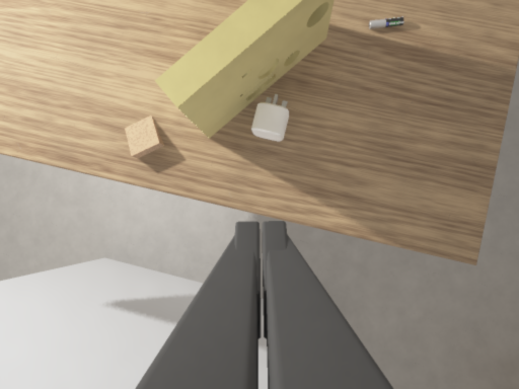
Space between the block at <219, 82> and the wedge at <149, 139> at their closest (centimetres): 5.2 cm
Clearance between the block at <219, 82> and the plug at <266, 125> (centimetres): 1.3 cm
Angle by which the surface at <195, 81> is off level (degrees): 0 deg
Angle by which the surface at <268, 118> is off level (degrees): 0 deg
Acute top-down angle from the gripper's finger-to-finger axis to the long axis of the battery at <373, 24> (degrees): 3 deg
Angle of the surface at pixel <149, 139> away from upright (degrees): 69 deg
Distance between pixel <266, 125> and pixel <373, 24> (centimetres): 20.4 cm
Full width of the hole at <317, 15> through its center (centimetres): 3.3 cm
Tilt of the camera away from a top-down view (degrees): 6 deg
